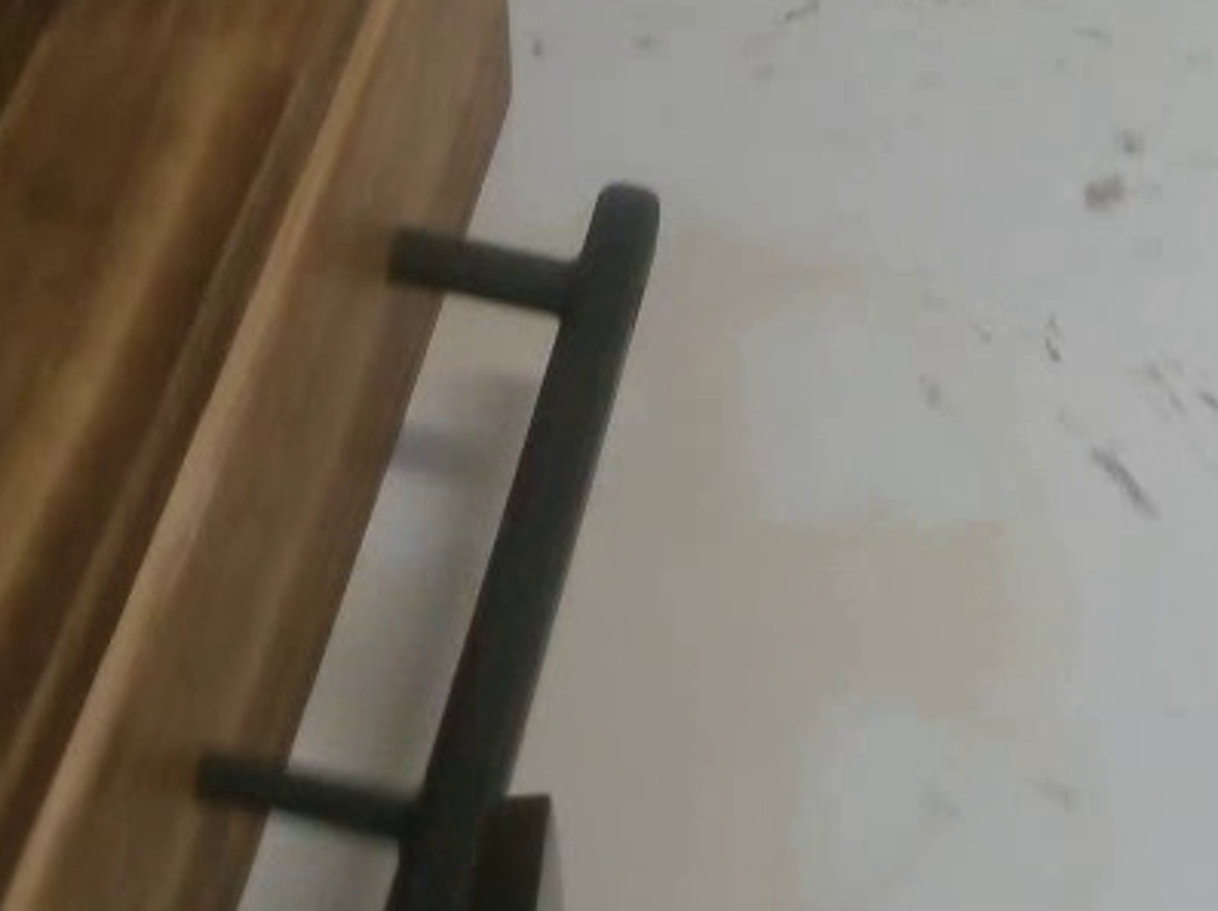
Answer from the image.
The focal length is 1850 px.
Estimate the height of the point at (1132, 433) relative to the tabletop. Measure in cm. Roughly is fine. Measured up from the tabletop, the point at (1132, 433) is at 0 centimetres.
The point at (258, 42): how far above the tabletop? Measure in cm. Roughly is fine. Relative to the tabletop, the height of the point at (258, 42) is 14 centimetres.
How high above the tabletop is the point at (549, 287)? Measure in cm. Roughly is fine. Relative to the tabletop, the height of the point at (549, 287) is 7 centimetres.
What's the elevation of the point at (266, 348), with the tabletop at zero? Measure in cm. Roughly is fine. Relative to the tabletop, the height of the point at (266, 348) is 12 centimetres.
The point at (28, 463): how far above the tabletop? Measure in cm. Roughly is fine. The point at (28, 463) is 13 centimetres above the tabletop.
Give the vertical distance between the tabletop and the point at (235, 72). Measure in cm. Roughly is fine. Relative to the tabletop, the height of the point at (235, 72) is 14 centimetres.
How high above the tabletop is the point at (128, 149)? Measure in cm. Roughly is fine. The point at (128, 149) is 14 centimetres above the tabletop.
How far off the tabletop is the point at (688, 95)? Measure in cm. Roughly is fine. Measured up from the tabletop, the point at (688, 95) is at 0 centimetres.
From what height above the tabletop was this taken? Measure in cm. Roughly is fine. The lens's height over the tabletop is 39 centimetres.
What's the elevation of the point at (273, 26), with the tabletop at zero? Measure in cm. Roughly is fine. Measured up from the tabletop, the point at (273, 26) is at 14 centimetres.
